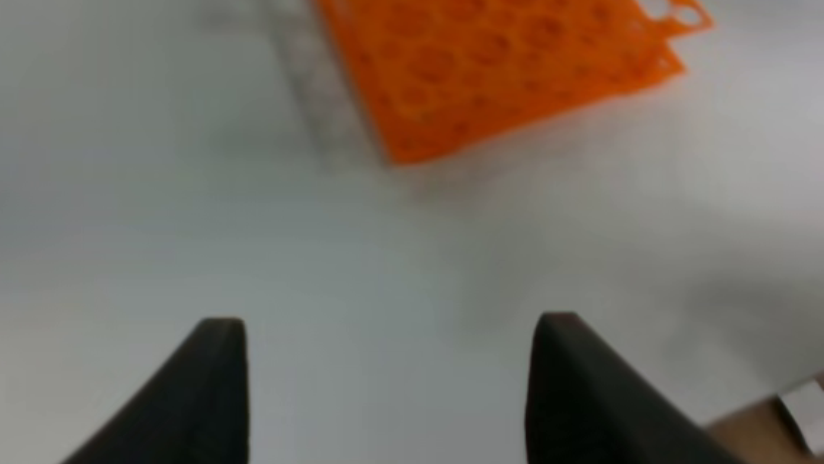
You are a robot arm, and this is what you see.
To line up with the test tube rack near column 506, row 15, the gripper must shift right.
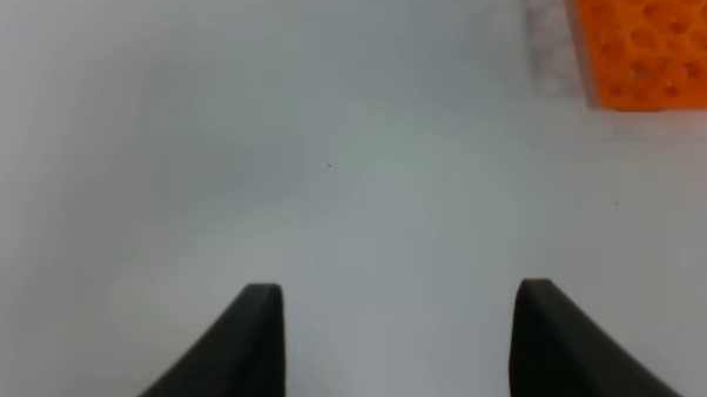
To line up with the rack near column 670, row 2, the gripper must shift right.
